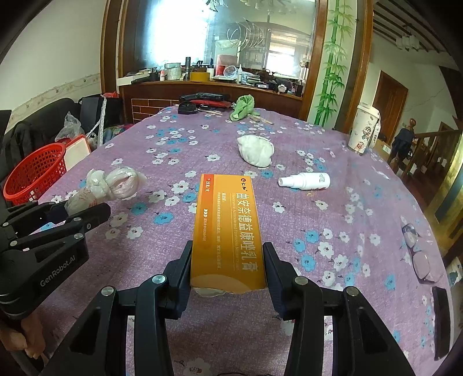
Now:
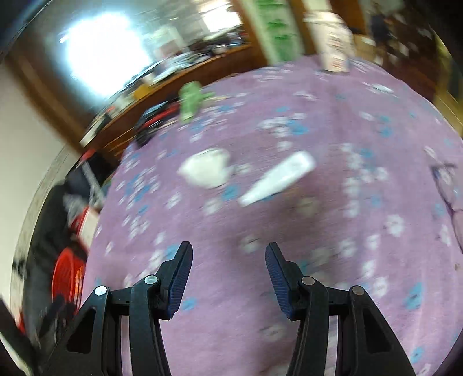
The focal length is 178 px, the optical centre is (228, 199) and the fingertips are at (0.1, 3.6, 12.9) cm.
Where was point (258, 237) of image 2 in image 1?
[285, 206]
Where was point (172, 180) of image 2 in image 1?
[212, 145]
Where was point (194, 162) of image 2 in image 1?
[252, 139]
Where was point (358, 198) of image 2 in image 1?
[353, 216]
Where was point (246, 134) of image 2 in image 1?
[284, 150]
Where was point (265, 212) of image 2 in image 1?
[291, 195]
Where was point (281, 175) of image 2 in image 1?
[311, 178]
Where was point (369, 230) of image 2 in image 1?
[357, 233]
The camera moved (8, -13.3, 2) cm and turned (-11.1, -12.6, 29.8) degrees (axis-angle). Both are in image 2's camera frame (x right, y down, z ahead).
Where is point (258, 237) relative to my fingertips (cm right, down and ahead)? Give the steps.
Same point in image 1: (285, 206)
Lens distortion: small
With the camera's turn undone = (285, 206) rotated by (11.1, 12.6, -29.8) degrees = (319, 127)
Disparity in y = 127 - 237 = -110 px
Pixels from centre = 127 - 199 = -72 px
Depth = (focal length · move down - pixels from centre · move ahead) / disparity = (178 · (-13.3) - (-72) · 2) / (-110) = (-2367.4 - (-144)) / (-110) = -2223.4 / (-110) = 20.2 cm
Right of the camera ≈ 3.6 cm
Down from the camera ≈ 4.5 cm
Offset = (right, down, depth) - fingertips = (3.6, 4.5, 20.2) - (0.1, 3.6, 12.9) = (3.5, 0.9, 7.3) cm
If I closed now, would that point be between the fingertips? no
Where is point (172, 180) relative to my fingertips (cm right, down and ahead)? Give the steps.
Same point in image 1: (212, 145)
Lens distortion: small
With the camera's turn undone = (212, 145) rotated by (11.1, 12.6, -29.8) degrees = (214, 113)
Disparity in y = 113 - 180 = -67 px
Pixels from centre = 113 - 199 = -86 px
Depth = (focal length · move down - pixels from centre · move ahead) / disparity = (178 · (-13.3) - (-86) · 2) / (-67) = (-2367.4 - (-172)) / (-67) = -2195.4 / (-67) = 32.8 cm
Right of the camera ≈ -10.7 cm
Down from the camera ≈ -3.6 cm
Offset = (right, down, depth) - fingertips = (-10.7, -3.6, 32.8) - (0.1, 3.6, 12.9) = (-10.8, -7.2, 19.9) cm
If I closed now, would that point be between the fingertips? no
